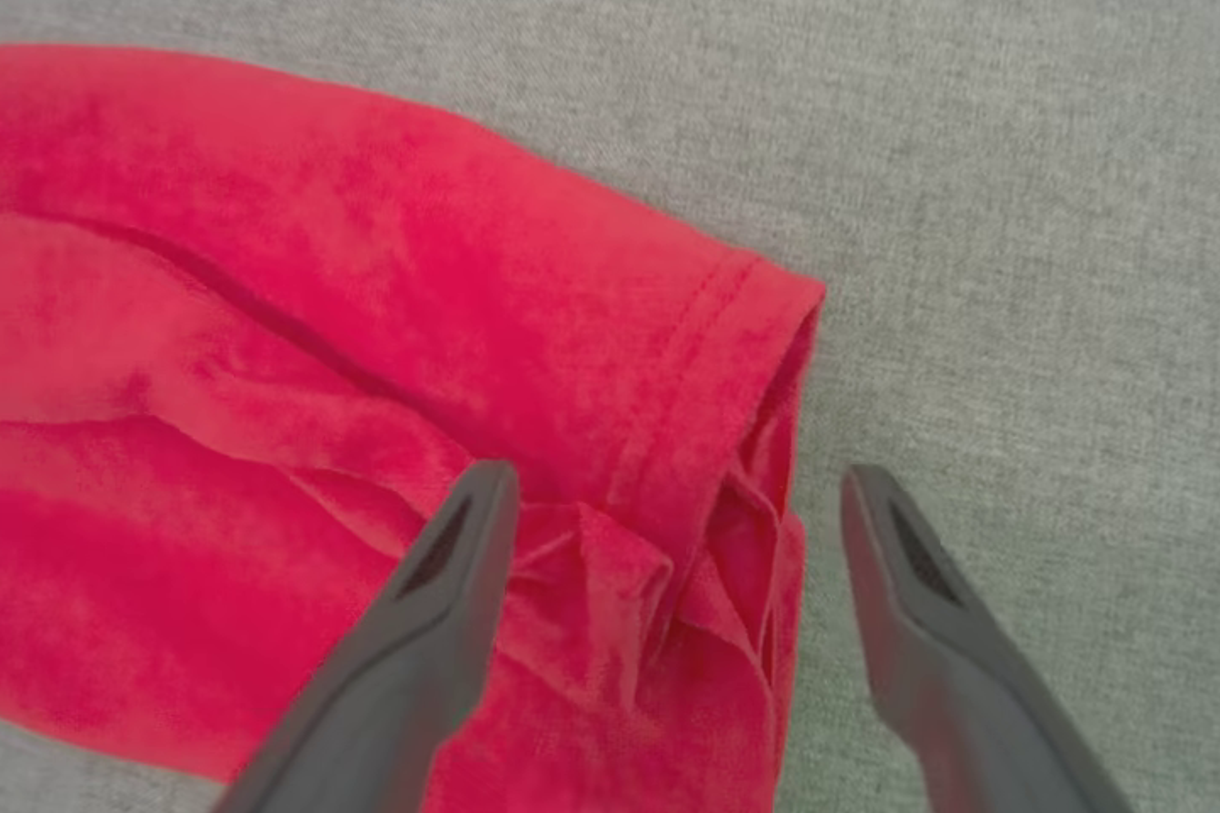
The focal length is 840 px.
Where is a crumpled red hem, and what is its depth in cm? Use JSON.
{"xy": [754, 410], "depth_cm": 12.6}
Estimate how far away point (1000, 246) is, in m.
0.160
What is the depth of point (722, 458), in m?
0.124
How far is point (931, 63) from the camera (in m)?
0.172
